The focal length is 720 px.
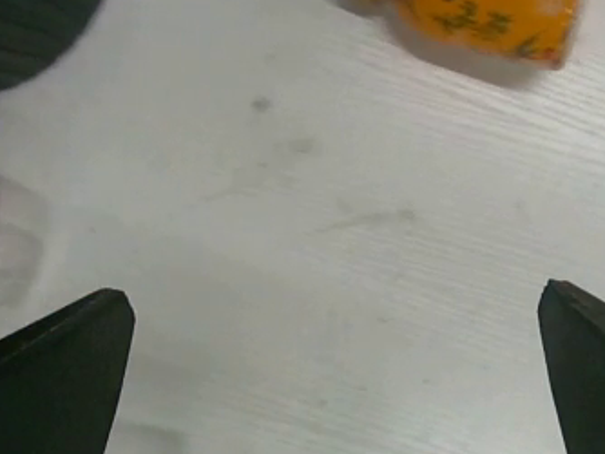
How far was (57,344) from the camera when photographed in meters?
0.119

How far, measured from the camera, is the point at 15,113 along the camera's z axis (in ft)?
1.316

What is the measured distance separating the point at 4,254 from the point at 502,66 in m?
0.279

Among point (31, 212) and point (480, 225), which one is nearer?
point (480, 225)

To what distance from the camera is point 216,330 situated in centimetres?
39.8

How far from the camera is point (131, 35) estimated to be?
0.391 metres

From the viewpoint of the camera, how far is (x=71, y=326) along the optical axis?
0.125 meters

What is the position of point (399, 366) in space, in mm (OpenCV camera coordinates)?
(53, 76, 389)

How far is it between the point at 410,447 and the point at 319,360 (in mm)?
69

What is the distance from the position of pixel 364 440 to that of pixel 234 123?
7.35 inches

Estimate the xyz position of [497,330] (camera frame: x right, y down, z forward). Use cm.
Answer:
(10.5, 5.6, 38.1)

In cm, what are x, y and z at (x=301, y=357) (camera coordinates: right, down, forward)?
(0.0, 7.1, 39.4)

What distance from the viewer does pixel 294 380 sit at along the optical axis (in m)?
0.396

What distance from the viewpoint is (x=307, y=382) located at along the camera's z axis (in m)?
0.395

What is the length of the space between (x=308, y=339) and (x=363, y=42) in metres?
0.163

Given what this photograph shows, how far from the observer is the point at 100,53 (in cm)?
39.4

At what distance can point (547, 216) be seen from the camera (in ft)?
1.226

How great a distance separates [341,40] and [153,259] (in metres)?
0.156

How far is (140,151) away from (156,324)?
0.095m
